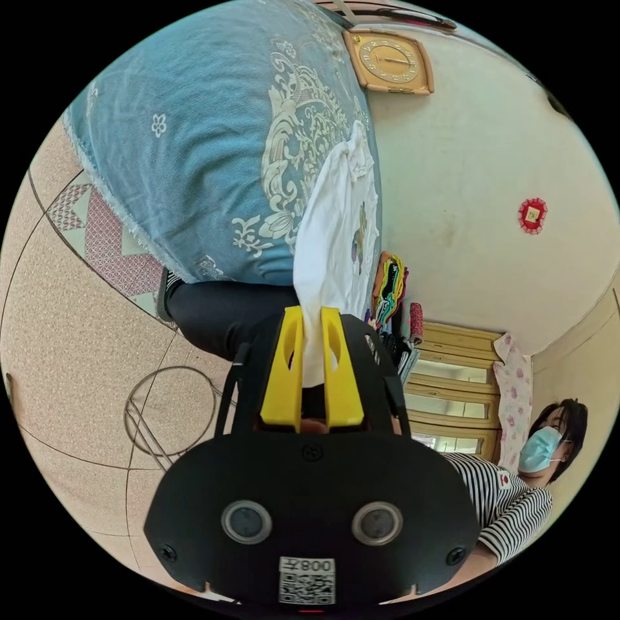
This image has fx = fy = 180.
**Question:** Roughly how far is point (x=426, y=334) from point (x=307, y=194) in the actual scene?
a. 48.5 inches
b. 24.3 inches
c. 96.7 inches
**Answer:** c.

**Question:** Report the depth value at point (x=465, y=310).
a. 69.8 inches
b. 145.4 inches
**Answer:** a.

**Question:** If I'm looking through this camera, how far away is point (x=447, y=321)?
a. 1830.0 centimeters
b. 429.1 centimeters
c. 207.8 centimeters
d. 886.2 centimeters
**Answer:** c.

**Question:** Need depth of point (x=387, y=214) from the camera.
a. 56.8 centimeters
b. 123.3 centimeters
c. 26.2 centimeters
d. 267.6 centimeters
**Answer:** b.

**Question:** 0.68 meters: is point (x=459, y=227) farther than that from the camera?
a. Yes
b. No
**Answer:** a.

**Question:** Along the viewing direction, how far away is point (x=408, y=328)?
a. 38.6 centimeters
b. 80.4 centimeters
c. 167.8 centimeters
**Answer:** c.

